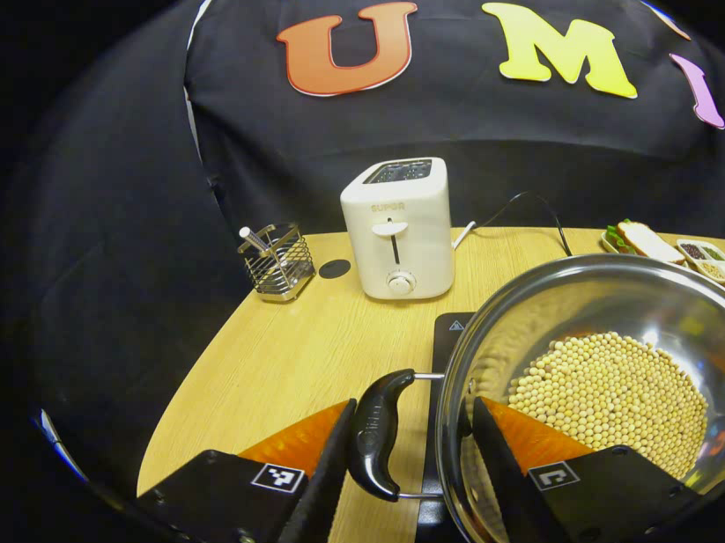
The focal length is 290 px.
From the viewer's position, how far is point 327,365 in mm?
276

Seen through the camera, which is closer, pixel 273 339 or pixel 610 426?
pixel 610 426

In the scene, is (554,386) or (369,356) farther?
(369,356)

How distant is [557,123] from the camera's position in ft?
1.219

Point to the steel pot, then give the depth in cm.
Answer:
(607, 300), 16.5 cm

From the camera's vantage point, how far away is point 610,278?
0.516 feet

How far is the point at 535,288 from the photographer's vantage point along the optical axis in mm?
160

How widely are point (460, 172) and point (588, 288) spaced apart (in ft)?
1.290

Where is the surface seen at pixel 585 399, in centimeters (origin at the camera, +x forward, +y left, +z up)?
(13.0, -15.0, -10.3)

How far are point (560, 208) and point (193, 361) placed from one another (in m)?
0.888

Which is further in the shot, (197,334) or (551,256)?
(197,334)

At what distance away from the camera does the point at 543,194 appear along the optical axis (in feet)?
1.501

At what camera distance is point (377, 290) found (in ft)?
1.108

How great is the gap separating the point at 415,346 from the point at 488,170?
406 millimetres

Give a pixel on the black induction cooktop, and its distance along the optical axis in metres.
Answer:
(450, 330), 0.228 metres

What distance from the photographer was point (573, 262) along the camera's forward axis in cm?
16.4

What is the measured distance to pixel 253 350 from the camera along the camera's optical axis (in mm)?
315

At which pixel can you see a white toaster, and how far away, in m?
[395,224], 0.281 m

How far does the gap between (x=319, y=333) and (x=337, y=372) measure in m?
0.069

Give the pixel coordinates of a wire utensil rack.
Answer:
(277,262)

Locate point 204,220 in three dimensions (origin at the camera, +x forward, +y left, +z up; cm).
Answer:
(55.5, 36.1, 13.1)
